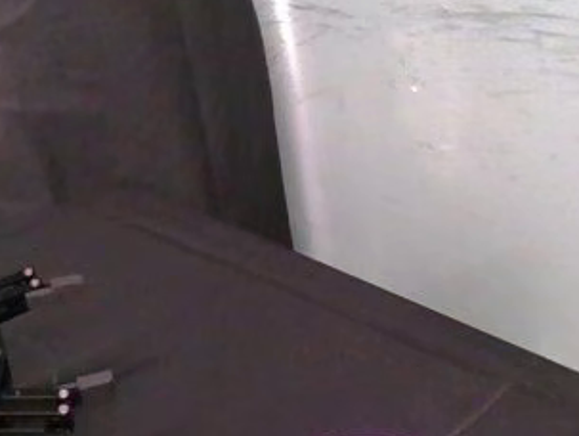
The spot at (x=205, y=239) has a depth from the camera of 75 centimeters.
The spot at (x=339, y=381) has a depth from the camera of 52 centimeters.
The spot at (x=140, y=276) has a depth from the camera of 70 centimeters.
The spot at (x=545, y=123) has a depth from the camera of 76 centimeters.
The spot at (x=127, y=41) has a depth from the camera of 87 centimeters.
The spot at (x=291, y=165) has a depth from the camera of 113 centimeters.
